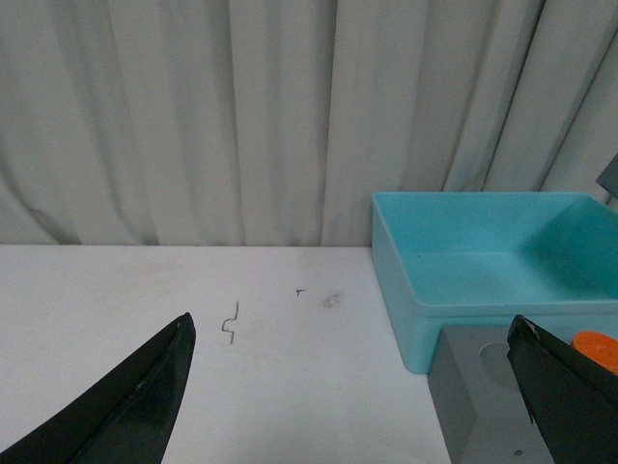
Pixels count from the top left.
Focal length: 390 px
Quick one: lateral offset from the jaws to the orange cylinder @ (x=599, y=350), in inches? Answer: Approximately 9 inches right.
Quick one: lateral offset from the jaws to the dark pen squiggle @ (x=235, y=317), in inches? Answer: Approximately 4 inches left.
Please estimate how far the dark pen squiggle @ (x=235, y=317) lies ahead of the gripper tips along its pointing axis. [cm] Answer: Roughly 28 centimeters.
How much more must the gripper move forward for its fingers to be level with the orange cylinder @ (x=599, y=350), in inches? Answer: 6 inches along the approach axis.
